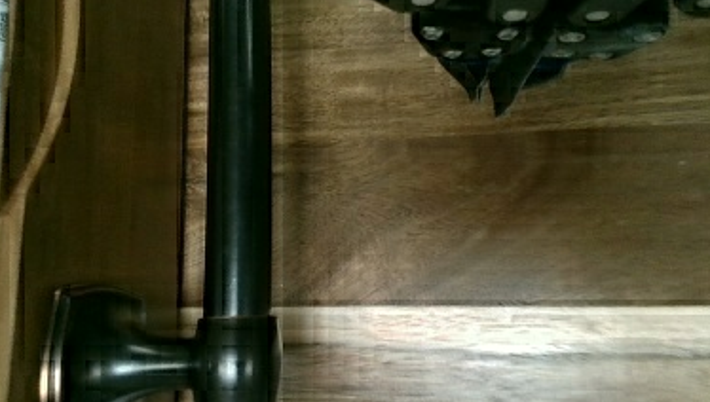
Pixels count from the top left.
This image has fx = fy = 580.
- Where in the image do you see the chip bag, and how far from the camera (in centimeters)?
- I can't see the chip bag here.
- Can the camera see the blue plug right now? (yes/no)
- No.
